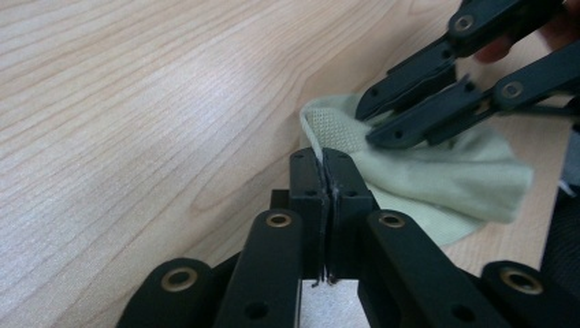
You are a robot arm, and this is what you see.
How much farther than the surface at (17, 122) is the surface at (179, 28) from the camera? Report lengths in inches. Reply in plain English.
The additional distance from the camera to the surface at (179, 28), beyond the surface at (17, 122), is 1.5 inches.

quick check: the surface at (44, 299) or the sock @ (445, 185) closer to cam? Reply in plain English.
In the comparison between the surface at (44, 299) and the sock @ (445, 185), the closer to the camera is the surface at (44, 299).

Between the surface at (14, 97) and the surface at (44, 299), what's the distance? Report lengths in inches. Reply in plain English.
The surface at (14, 97) and the surface at (44, 299) sit about 2.7 inches from each other.

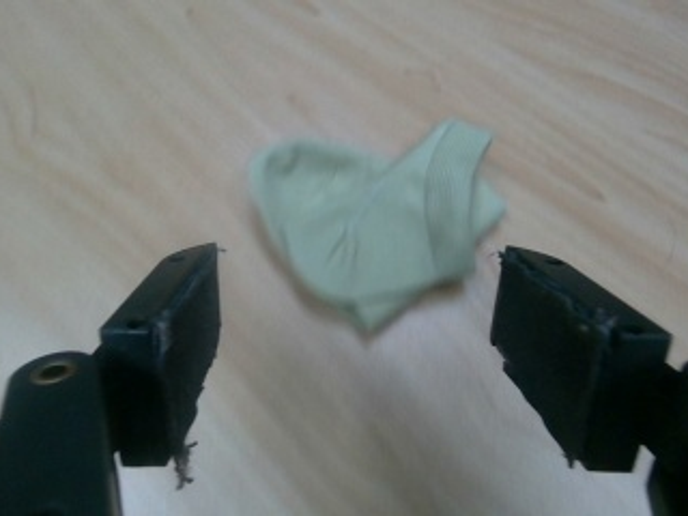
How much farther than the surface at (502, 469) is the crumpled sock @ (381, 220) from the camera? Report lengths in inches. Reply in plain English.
The additional distance from the camera to the crumpled sock @ (381, 220), beyond the surface at (502, 469), is 1.0 inches.

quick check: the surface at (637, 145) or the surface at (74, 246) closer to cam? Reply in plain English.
In the comparison between the surface at (637, 145) and the surface at (74, 246), the closer to the camera is the surface at (74, 246).

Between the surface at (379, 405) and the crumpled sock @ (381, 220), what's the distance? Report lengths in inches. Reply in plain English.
The surface at (379, 405) and the crumpled sock @ (381, 220) sit about 2.8 inches from each other.

